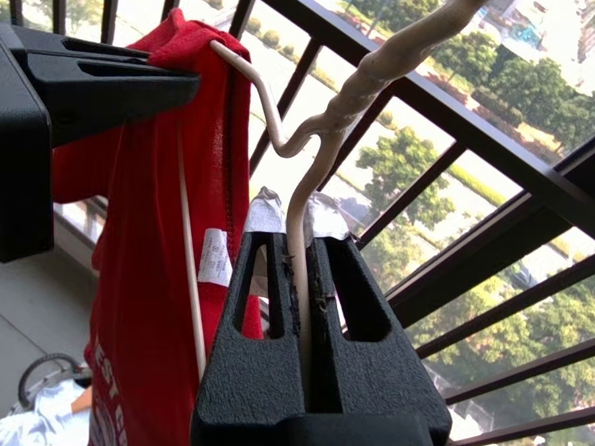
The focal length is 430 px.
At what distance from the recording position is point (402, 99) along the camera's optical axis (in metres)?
0.53

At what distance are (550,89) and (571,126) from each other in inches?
2.00

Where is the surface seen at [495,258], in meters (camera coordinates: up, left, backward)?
(-0.048, -0.261, -0.618)

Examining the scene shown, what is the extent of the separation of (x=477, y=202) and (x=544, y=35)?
0.673 ft

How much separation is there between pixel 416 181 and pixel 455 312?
0.23m

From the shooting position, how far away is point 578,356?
647 millimetres

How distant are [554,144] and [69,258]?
106.1 cm

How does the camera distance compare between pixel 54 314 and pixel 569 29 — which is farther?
pixel 54 314

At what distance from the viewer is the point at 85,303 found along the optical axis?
42.85 inches

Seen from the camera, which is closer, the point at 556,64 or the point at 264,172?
the point at 556,64

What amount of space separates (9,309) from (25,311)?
37mm

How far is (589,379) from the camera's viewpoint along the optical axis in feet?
2.18

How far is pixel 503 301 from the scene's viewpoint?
65.3 cm

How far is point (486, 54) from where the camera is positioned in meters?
0.49

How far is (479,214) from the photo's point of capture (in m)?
0.60

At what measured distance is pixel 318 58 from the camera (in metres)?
0.57

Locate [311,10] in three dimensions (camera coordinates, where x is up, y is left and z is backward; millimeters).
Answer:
(249, -16, -523)

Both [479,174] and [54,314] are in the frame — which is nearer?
[479,174]

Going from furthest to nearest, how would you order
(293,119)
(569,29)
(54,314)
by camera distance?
(54,314), (293,119), (569,29)

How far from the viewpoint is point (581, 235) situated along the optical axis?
0.55 meters

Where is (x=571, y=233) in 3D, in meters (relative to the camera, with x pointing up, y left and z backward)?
(-0.012, -0.322, -0.556)

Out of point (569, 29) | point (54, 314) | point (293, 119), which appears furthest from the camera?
point (54, 314)

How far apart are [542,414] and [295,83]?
0.64 m
